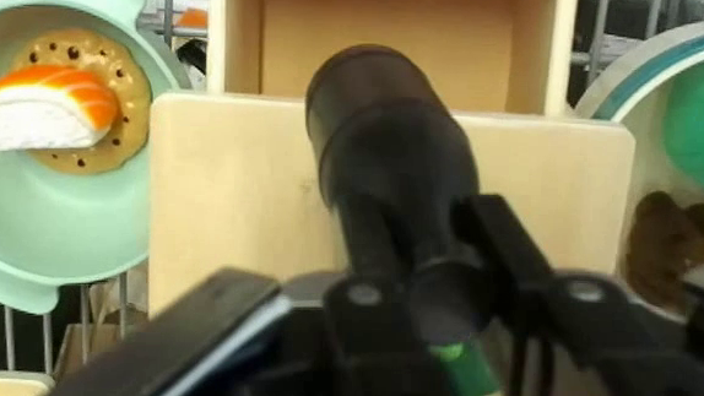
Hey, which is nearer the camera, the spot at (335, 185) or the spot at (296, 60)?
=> spot at (335, 185)
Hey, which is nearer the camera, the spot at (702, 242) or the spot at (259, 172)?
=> spot at (259, 172)
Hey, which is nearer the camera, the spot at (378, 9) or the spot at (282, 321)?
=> spot at (282, 321)
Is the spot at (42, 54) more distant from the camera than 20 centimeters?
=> Yes
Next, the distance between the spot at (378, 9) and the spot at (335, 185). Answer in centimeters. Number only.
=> 19.4
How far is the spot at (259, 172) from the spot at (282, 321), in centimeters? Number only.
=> 16.3
